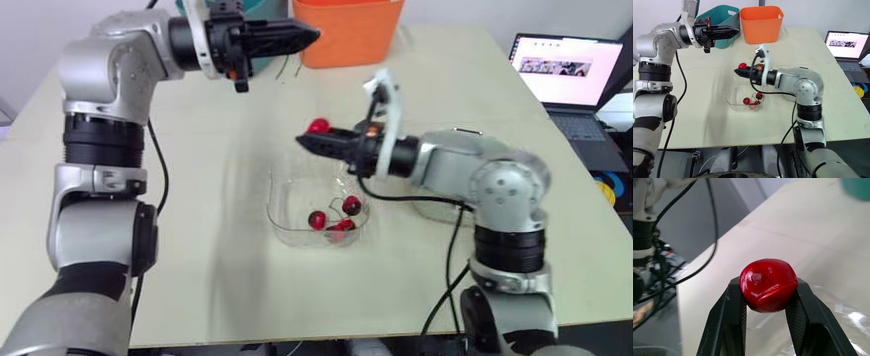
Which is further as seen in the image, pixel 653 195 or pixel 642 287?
pixel 642 287

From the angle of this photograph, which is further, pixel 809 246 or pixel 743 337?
pixel 809 246

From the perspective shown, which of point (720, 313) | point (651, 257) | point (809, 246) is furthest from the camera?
point (809, 246)

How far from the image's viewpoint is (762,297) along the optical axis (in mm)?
66

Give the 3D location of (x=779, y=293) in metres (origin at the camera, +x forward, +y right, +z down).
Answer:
(0.066, 0.013, 0.012)

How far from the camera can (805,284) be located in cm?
7.3

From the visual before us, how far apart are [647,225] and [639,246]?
1.32 inches

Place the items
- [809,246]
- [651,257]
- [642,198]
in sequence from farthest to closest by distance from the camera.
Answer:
[809,246], [651,257], [642,198]

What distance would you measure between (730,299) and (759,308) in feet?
0.05

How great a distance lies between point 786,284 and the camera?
0.219ft

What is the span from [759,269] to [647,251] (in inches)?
8.38

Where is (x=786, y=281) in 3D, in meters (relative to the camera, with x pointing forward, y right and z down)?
(0.067, 0.016, 0.006)

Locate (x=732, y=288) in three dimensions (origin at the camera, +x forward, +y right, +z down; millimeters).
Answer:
(71, -10, 10)

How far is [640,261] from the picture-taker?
209 mm

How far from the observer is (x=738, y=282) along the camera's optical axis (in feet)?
0.25

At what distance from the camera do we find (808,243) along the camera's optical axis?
351mm

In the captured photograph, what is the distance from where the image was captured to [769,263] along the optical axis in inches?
2.86

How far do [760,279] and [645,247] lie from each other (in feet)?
0.70

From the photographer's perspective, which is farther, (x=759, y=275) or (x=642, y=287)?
(x=642, y=287)

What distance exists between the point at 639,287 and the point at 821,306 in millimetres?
261

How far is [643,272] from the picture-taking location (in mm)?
222

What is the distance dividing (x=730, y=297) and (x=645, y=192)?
0.19 metres

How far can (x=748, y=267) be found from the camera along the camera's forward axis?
7.4 cm
